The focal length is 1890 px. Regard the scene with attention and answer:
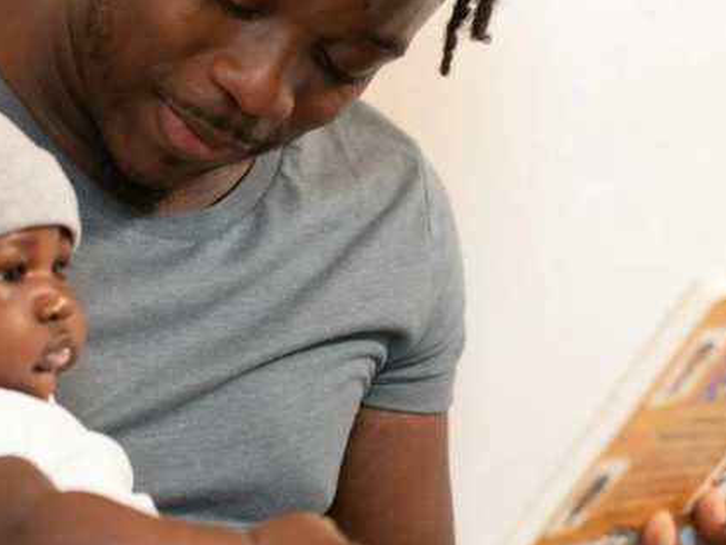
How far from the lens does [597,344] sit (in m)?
2.21

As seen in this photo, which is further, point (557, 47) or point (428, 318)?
point (557, 47)

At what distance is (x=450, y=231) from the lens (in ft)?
5.67

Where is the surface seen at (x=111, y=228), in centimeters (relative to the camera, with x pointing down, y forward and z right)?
(-3, 144, -19)

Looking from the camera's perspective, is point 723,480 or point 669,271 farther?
point 669,271

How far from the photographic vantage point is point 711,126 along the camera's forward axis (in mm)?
2118

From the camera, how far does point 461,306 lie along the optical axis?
1.74m

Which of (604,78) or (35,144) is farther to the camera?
(604,78)

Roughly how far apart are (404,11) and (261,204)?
0.97ft

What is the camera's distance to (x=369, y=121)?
1741mm

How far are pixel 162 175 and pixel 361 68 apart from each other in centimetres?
17

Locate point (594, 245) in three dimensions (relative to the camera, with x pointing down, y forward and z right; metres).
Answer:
(-0.03, 2.18, 0.26)

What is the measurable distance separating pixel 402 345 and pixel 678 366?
0.67 metres

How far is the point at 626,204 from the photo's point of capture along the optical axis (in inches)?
85.1

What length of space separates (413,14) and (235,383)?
0.35m

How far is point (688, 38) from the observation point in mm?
2101

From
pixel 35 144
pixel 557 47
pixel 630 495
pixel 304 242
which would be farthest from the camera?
pixel 557 47

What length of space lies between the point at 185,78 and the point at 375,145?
0.43 m

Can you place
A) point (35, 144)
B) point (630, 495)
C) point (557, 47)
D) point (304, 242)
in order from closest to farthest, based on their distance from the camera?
point (630, 495) < point (35, 144) < point (304, 242) < point (557, 47)

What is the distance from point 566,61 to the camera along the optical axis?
2.13 metres

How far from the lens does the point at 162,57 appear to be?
129cm

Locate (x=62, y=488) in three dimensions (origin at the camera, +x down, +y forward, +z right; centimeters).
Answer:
(12, 106, -17)

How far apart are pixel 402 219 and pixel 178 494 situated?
34 centimetres
